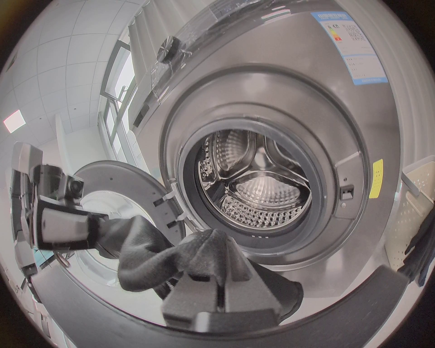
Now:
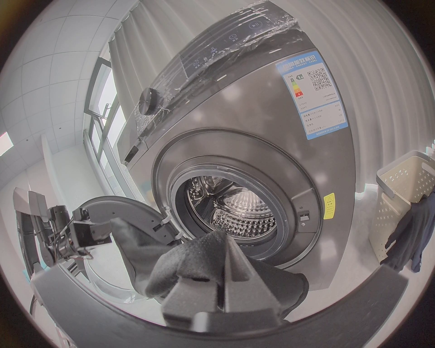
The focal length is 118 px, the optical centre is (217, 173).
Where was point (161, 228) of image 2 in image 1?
[163, 203]
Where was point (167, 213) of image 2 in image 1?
[172, 187]
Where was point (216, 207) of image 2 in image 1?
[226, 194]
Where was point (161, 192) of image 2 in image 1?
[168, 161]
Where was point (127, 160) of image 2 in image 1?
[136, 124]
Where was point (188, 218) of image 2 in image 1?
[195, 196]
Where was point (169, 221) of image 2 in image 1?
[173, 197]
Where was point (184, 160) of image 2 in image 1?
[201, 113]
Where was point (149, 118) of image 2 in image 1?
[167, 66]
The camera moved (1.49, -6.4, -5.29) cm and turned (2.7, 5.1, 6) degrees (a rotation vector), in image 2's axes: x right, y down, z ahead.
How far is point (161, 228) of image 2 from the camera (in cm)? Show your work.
Match in image 1: (163, 203)
Lens distortion: too large to triangulate
Depth by eye ~ 33.4 cm
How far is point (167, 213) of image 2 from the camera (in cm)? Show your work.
Match in image 1: (172, 187)
Lens distortion: too large to triangulate
Depth by eye ~ 36.9 cm
